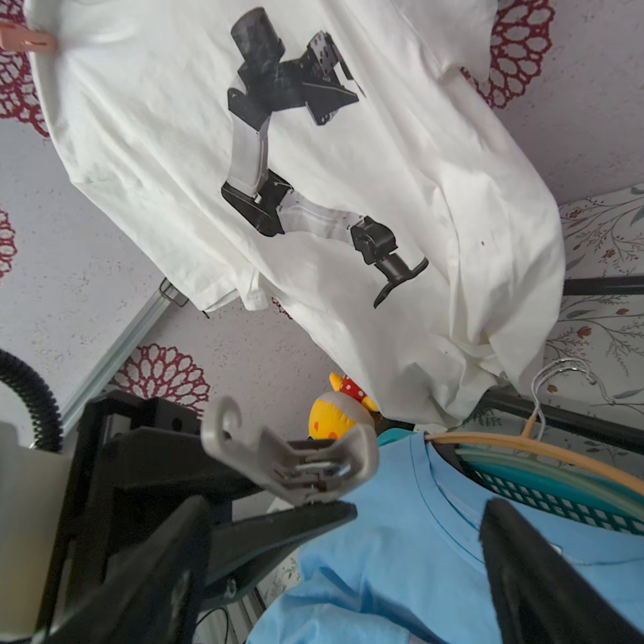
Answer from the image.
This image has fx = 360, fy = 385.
Prompt: What is the lateral distance, with direction, from the gripper tips to the blue t-shirt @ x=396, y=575? A rough figure will do.
Response: 36 mm right.

Prompt: What is the lateral distance, with direction, from the gripper tips to the pink clothespin? A rough figure will do.
Response: 288 mm left.

Prompt: i need the depth for the blue t-shirt
A rough figure will do.
Response: ~274 mm.

Prompt: How far ahead, along the approach direction, is the pink clothespin from the gripper fingers? A rough figure will do.
Response: ~311 mm.

Prompt: Give the vertical distance between the gripper's pointing direction and the blue t-shirt in the hand-mounted camera view. A rough figure will do.
Response: 200 mm down.

Prompt: Which direction, up or down in its own view, must the hand go to point right at the pink clothespin?
Response: Up.

